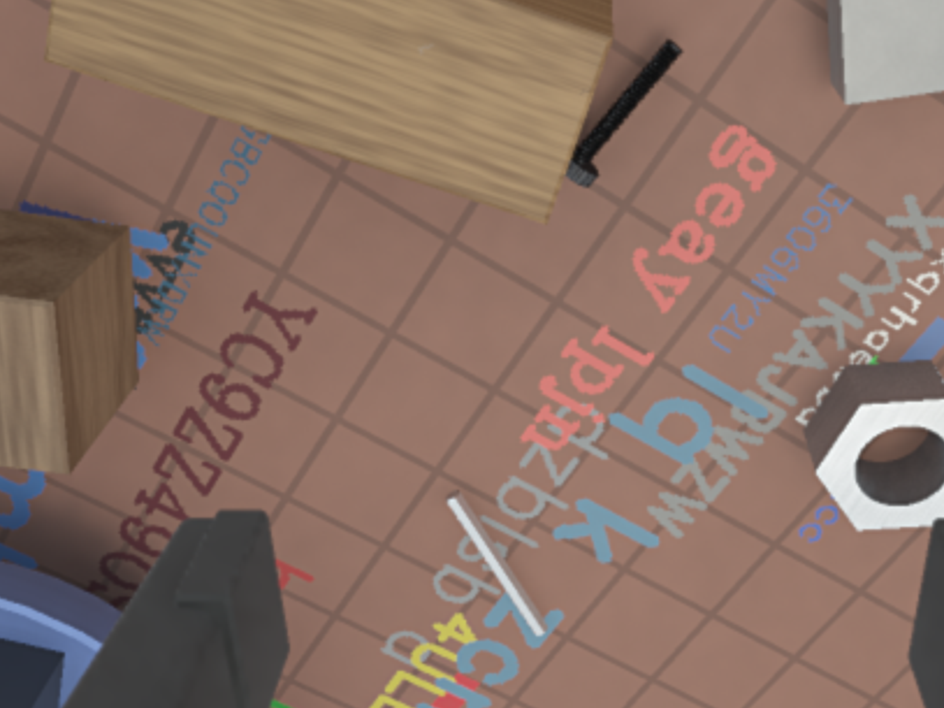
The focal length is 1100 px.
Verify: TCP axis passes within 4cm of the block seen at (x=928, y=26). Nope
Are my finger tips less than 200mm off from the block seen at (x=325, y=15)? Yep
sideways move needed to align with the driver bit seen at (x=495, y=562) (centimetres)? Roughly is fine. It comes to 3cm left.
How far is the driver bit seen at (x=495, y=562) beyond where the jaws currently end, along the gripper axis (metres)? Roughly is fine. Roughly 0.15m ahead of the tips.
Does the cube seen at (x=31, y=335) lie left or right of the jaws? Left, no doubt.
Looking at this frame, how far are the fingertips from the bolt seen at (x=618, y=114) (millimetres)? roughly 149mm
